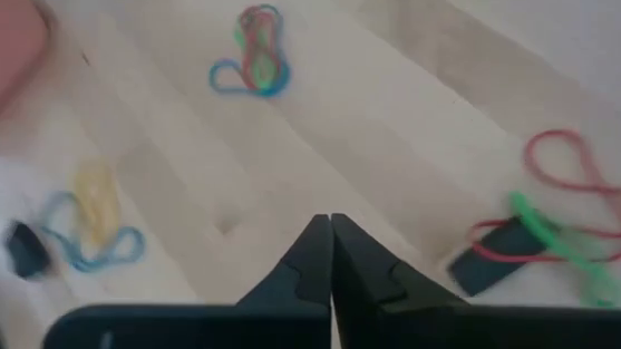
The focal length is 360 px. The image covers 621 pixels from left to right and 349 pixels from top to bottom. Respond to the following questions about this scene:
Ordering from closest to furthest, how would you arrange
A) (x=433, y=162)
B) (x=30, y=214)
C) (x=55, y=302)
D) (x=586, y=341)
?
(x=586, y=341) → (x=433, y=162) → (x=55, y=302) → (x=30, y=214)

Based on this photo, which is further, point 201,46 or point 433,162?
point 201,46

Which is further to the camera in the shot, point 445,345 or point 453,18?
point 453,18

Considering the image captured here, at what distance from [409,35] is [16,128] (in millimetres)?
407

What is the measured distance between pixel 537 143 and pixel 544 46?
6.4 centimetres

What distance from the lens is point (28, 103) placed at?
374mm

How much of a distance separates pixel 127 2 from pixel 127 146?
0.514 feet

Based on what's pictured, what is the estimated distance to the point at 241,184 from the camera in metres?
0.28

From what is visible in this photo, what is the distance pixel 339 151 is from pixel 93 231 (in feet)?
0.76

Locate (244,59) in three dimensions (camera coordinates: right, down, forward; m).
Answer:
(-0.055, -0.096, 0.301)

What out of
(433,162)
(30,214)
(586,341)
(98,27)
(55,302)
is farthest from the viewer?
(98,27)

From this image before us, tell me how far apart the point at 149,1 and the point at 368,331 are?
1.270ft

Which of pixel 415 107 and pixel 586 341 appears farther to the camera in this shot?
pixel 415 107

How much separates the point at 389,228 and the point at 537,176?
0.09 m

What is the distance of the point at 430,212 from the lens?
235 mm

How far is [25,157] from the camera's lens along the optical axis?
358mm

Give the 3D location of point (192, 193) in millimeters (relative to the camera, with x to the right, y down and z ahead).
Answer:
(-96, 15, 290)

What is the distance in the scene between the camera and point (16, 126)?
0.37m

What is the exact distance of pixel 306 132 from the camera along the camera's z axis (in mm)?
272

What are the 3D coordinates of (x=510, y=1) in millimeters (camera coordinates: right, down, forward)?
(134, -116, 248)

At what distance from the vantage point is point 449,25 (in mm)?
257

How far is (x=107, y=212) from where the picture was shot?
0.31 m

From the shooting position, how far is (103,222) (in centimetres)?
31.1
